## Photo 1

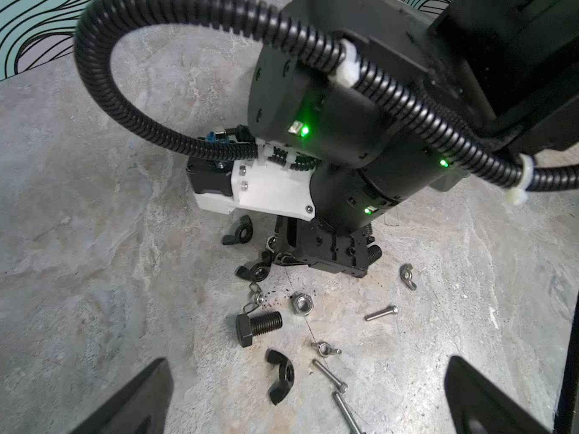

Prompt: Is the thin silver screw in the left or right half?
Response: right

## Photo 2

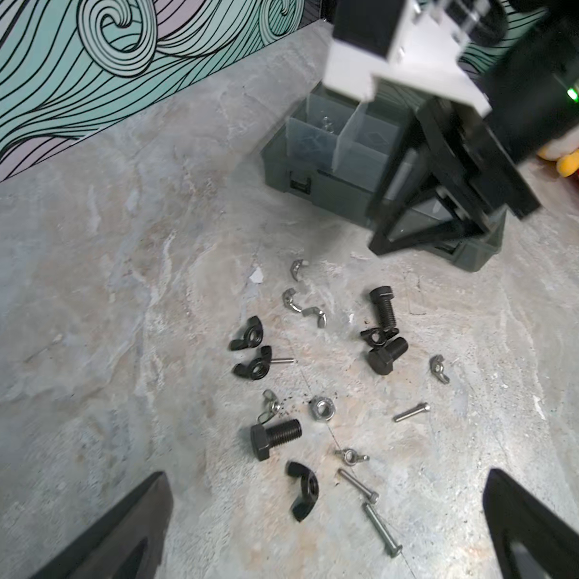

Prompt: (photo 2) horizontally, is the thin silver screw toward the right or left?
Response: right

